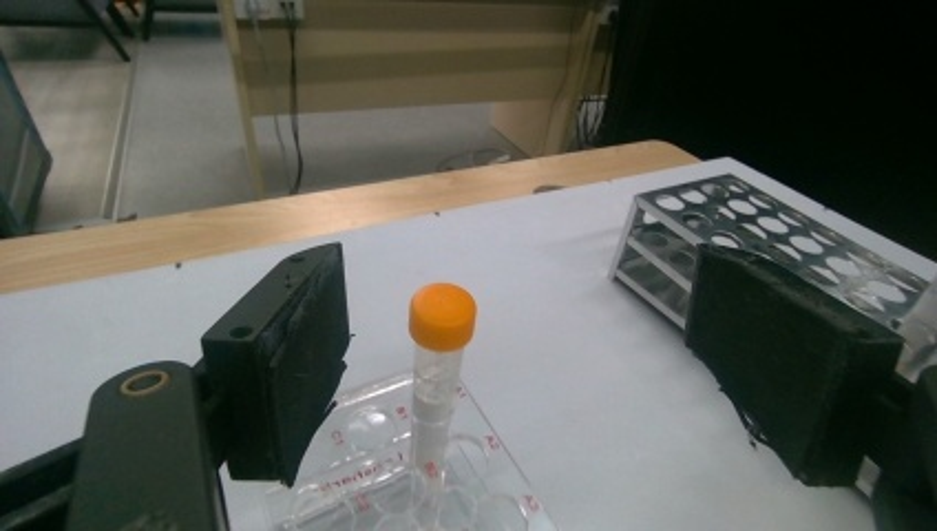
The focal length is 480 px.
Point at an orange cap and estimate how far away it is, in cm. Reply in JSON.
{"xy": [440, 304], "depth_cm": 14.8}
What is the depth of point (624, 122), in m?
1.422
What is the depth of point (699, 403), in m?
0.281
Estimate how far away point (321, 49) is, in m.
1.344
